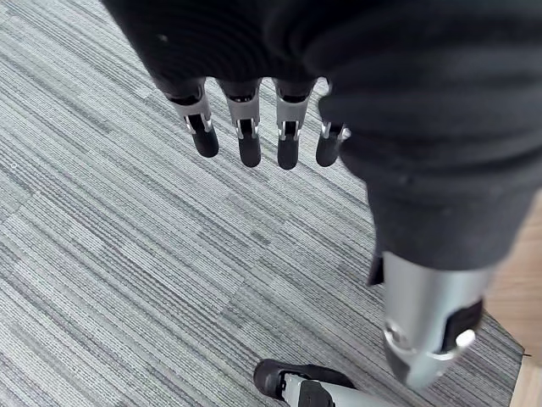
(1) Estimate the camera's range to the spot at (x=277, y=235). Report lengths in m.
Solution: 0.565 m
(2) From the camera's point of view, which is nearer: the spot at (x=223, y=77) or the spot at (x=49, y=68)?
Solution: The spot at (x=223, y=77)
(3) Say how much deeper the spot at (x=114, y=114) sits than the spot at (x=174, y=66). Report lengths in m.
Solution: 0.533 m
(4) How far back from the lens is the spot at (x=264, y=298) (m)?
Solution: 0.517 m
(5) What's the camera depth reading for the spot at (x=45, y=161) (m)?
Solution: 0.546 m
